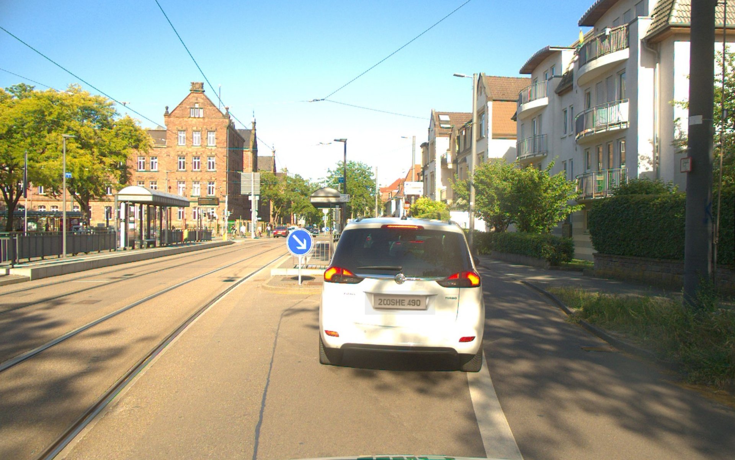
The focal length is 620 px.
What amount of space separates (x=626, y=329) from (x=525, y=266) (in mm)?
15320

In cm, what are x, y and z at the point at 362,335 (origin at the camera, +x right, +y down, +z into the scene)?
(-11, 105, 621)

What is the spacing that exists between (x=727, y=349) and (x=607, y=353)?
1.75m

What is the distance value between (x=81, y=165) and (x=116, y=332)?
46.5 m

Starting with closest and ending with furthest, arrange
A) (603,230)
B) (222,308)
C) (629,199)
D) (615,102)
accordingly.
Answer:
(222,308) → (629,199) → (603,230) → (615,102)

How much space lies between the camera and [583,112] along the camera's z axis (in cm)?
3044

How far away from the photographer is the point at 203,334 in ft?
29.1

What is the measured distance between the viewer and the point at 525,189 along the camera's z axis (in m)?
28.7

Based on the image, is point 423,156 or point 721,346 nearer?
point 721,346

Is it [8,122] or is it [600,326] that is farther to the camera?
[8,122]

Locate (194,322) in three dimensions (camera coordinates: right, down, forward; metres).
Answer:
(-2.89, 1.48, 9.97)

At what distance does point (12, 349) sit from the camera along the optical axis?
25.5 ft

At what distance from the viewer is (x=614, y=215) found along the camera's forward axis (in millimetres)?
17721

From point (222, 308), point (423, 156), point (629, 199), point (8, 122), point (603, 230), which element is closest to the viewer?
point (222, 308)

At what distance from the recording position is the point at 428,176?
2821 inches

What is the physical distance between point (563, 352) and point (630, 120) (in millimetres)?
20302

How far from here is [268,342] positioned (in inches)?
329

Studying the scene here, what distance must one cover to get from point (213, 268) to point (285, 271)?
6059 mm

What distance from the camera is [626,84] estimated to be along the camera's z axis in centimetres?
2593

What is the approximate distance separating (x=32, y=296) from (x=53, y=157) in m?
42.1

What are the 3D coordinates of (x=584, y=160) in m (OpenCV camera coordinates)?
(10.34, -3.05, 30.33)

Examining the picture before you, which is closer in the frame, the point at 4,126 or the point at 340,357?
the point at 340,357

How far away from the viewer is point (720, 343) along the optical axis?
20.0 ft
